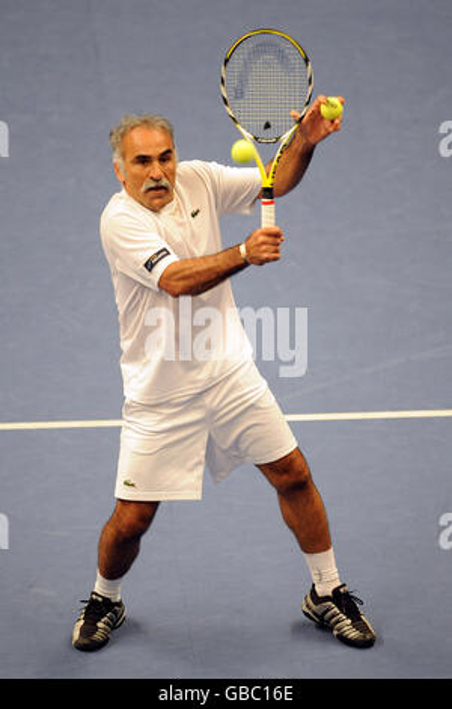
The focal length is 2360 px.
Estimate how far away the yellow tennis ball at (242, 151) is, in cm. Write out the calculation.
Endpoints: (242, 138), (242, 164)
True span ≈ 9.3 cm
Apparent span = 164 - 138 = 26 px
Distance = focal length × true span / apparent span = 2360 × 9.3 / 26 = 844.2 cm
